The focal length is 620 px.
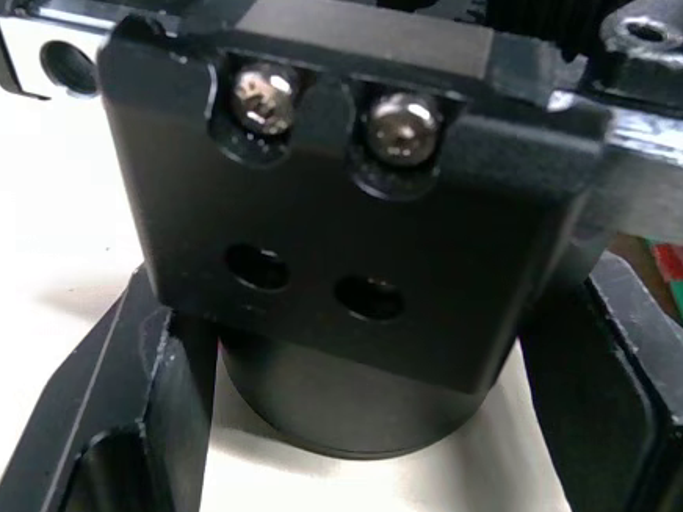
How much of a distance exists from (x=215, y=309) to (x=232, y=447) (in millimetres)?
36

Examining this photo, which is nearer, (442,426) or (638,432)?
(638,432)

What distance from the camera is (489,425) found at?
3.83 inches

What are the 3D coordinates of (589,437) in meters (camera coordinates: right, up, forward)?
(0.028, -0.020, 0.072)

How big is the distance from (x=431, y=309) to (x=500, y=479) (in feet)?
0.156

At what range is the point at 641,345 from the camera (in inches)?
2.59

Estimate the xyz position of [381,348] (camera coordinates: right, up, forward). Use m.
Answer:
(0.004, -0.009, 0.061)

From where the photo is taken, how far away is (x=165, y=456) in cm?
6.5

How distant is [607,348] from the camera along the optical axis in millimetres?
67

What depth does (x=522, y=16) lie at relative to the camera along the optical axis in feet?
0.220

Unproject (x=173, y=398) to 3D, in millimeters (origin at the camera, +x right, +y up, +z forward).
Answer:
(-18, -15, 68)

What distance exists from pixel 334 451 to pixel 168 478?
0.029 m

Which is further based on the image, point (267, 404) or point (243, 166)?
point (267, 404)

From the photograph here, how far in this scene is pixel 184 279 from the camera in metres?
0.061

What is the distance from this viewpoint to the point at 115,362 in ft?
0.215

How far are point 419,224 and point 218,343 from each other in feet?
0.135

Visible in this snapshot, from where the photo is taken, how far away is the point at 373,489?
0.091 metres

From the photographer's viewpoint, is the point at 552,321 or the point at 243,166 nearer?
the point at 243,166

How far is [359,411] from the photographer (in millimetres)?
80
